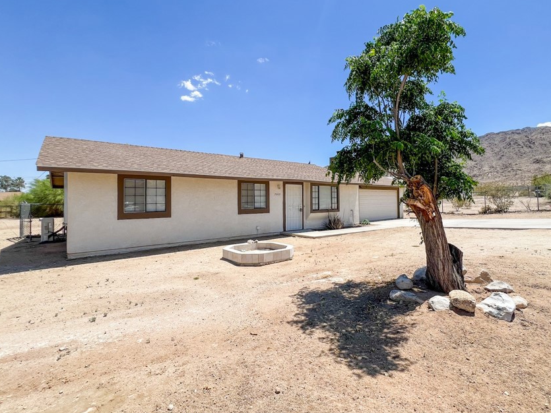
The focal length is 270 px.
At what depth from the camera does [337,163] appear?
16.4ft

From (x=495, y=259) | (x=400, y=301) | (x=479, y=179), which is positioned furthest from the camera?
(x=479, y=179)

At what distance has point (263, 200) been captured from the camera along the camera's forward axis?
13066mm

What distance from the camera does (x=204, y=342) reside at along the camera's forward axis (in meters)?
3.68

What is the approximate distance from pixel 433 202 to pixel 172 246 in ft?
30.1

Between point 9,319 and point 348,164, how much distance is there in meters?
6.16

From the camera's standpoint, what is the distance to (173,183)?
10.6 m

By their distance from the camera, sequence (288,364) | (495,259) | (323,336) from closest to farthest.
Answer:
(288,364) → (323,336) → (495,259)

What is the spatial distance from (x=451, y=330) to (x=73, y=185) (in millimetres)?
10489

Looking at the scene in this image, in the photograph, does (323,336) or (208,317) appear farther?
(208,317)

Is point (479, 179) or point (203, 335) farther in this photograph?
point (479, 179)

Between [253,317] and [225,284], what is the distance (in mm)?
1928

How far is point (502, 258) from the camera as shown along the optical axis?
6410mm

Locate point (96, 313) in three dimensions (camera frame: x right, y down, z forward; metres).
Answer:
(-2.93, 1.76, 4.91)

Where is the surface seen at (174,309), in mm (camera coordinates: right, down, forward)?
(-1680, 1737, 4895)

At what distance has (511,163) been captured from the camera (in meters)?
61.8

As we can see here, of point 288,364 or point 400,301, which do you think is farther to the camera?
point 400,301

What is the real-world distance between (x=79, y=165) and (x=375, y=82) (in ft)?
28.2

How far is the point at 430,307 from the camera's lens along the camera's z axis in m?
4.02

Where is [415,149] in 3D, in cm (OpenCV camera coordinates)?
(221, -90, 406)

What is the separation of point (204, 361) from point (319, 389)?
134 cm

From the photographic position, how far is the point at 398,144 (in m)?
4.01

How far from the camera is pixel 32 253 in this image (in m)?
10.6
